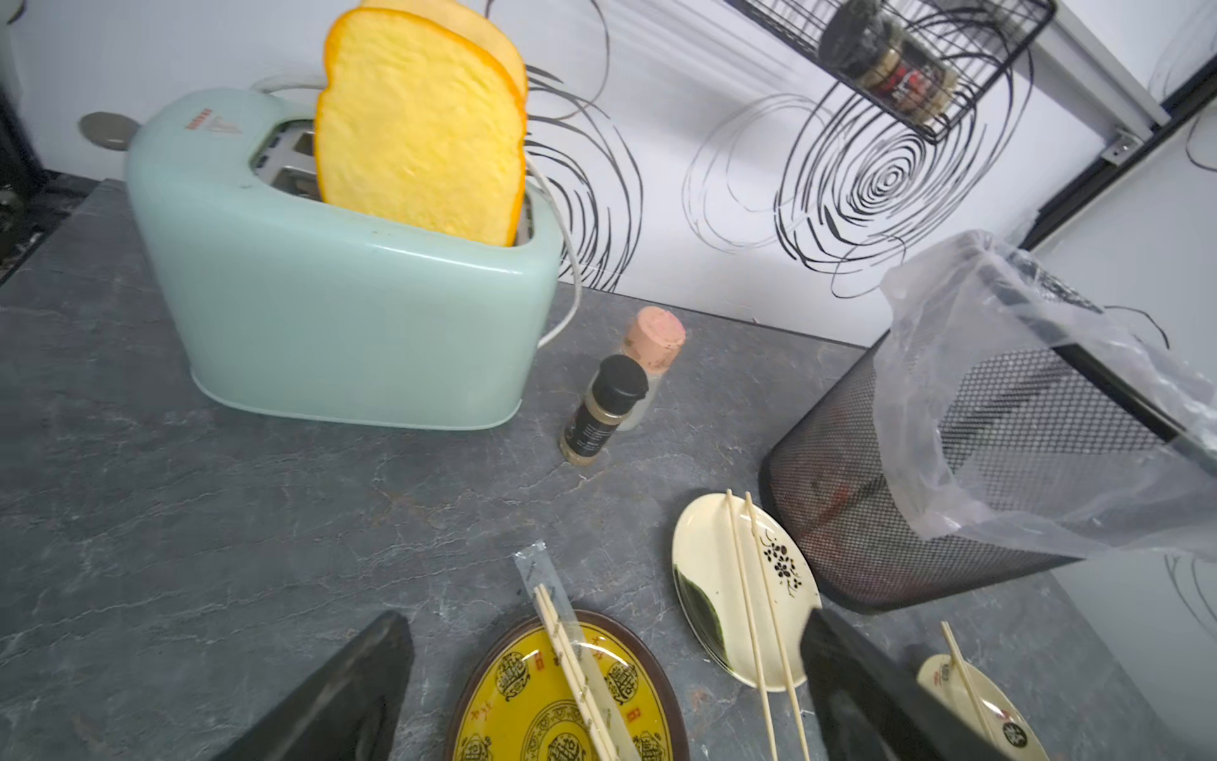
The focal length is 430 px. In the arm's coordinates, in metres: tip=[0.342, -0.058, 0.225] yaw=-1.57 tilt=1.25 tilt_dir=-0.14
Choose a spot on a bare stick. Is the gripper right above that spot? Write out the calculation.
Bare stick: at (729, 489)
Where the gripper would land: (458, 735)
Offset right in the picture ≈ 0.216 m
Offset up in the picture ≈ 0.185 m
Picture right, in the arm's axes = (cos(yaw), sin(yaw)) = (cos(-1.57), sin(-1.57)) = (0.001, -1.000)
Picture up, in the arm's axes = (-sin(yaw), cos(yaw)) = (1.000, 0.001)
Move = offset right · picture right + offset up · picture up = 0.216 · (0.001, -1.000) + 0.185 · (1.000, 0.001) = (0.185, -0.216) m
Target = tip + move = (0.342, -0.058) + (0.185, -0.216) = (0.527, -0.274) m
Distance to move = √(0.185² + (-0.216)²) = 0.284 m
Lined up (within 0.02 m)? 0.284 ≥ 0.02, so no
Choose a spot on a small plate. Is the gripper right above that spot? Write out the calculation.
Small plate: at (703, 550)
Where the gripper would land: (458, 735)
Offset right in the picture ≈ 0.188 m
Offset up in the picture ≈ 0.130 m
Picture right, in the arm's axes = (cos(yaw), sin(yaw)) = (cos(-1.57), sin(-1.57)) = (0.001, -1.000)
Picture up, in the arm's axes = (-sin(yaw), cos(yaw)) = (1.000, 0.001)
Move = offset right · picture right + offset up · picture up = 0.188 · (0.001, -1.000) + 0.130 · (1.000, 0.001) = (0.130, -0.188) m
Target = tip + move = (0.342, -0.058) + (0.130, -0.188) = (0.472, -0.246) m
Distance to move = √(0.130² + (-0.188)²) = 0.229 m
Lined up (within 0.02 m)? 0.229 ≥ 0.02, so no
